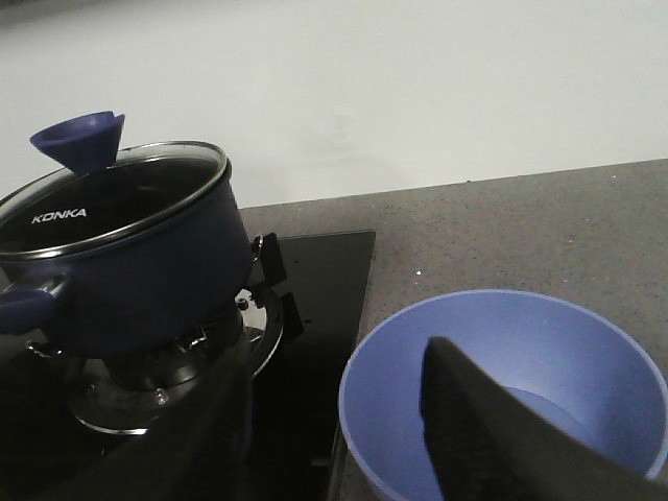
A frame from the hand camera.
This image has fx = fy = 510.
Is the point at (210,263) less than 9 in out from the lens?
No
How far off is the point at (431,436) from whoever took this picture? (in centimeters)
Roughly 11.4 cm
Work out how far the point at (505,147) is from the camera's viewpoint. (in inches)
Roughly 22.9 in
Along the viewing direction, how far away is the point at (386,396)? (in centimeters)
Roughly 30.4 cm
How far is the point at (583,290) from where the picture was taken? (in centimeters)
Roughly 40.0 cm
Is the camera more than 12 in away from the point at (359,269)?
Yes
